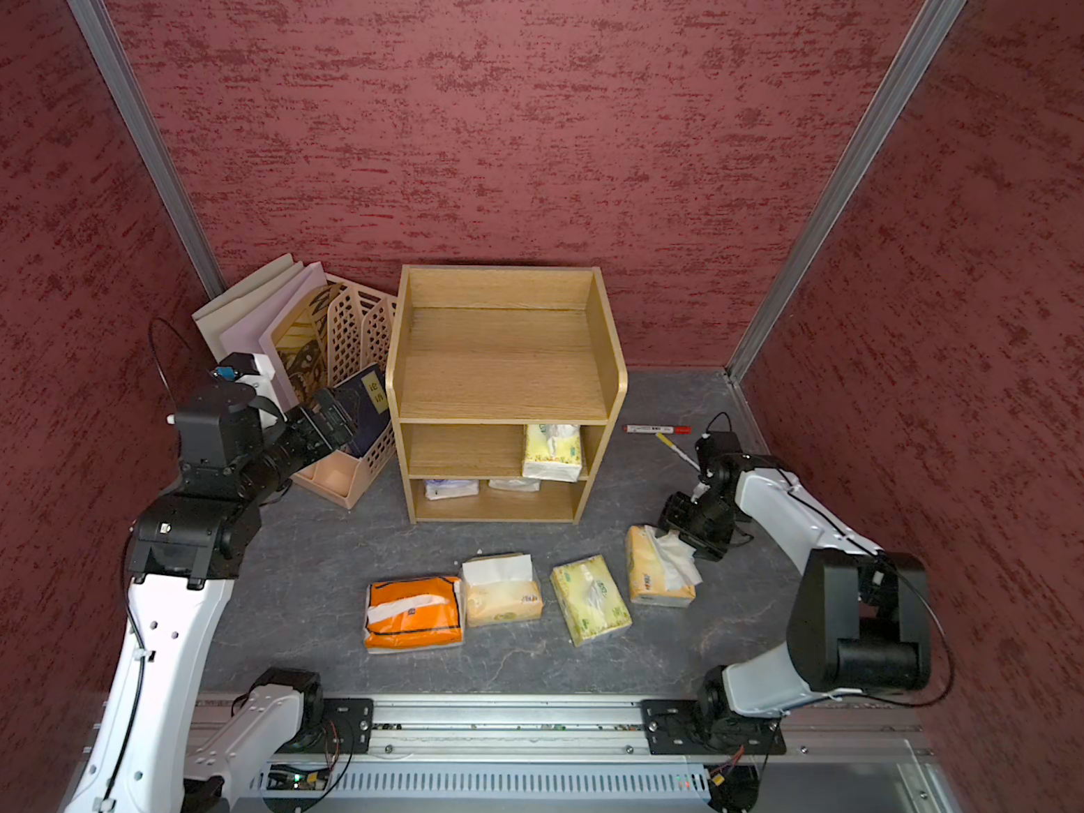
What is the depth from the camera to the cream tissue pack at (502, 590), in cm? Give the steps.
True span ~ 11.0 cm
Edge pixels: (498, 556), (505, 624)
Span in the image = sqrt((505 - 498)**2 + (624 - 556)**2) = 68 px
Focal length ~ 500 px
Depth = focal length * true span / span in the image = 500 * 11.0 / 68 = 80.9 cm
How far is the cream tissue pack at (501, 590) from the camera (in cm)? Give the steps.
True span ~ 12.8 cm
Edge pixels: (463, 594), (539, 586)
Span in the image = sqrt((539 - 463)**2 + (594 - 586)**2) = 76 px
Depth = focal length * true span / span in the image = 500 * 12.8 / 76 = 84.2 cm
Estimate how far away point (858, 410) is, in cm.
88.3
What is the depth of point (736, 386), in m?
1.275
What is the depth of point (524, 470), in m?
0.823
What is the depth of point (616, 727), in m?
0.769
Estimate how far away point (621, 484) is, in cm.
103.6
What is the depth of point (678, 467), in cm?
106.7
